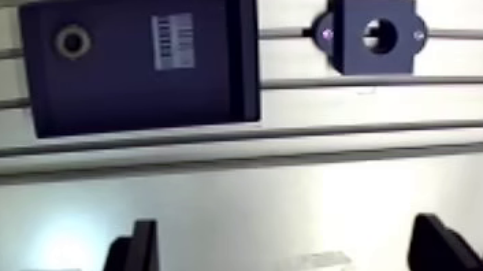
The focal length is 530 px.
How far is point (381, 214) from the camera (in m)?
0.549
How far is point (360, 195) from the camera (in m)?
0.539
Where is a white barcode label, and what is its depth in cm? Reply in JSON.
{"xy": [173, 28], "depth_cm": 46.6}
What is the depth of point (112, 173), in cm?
51.7
